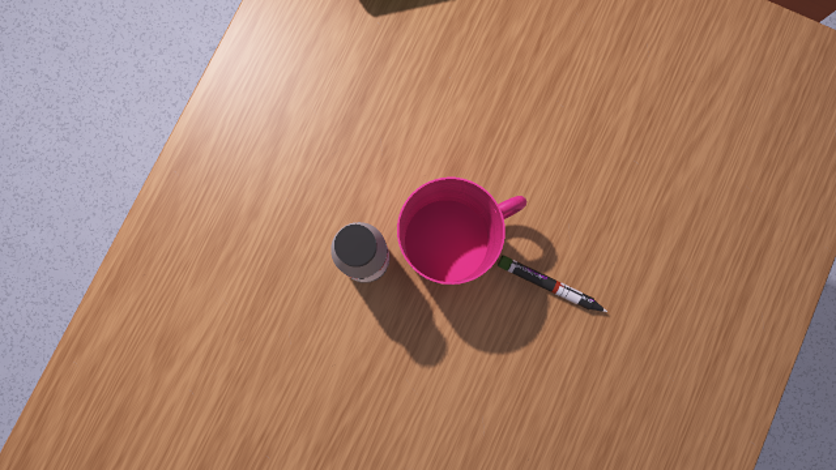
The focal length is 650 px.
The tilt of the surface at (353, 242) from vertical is 90°.
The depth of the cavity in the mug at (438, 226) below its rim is 69 mm.
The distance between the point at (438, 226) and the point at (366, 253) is 117 mm.
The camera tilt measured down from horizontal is 83°.
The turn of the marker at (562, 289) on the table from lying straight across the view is 26°.
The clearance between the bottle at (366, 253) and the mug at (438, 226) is 10 mm.
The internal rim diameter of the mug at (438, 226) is 80 mm.
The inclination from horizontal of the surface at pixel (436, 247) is 0°.
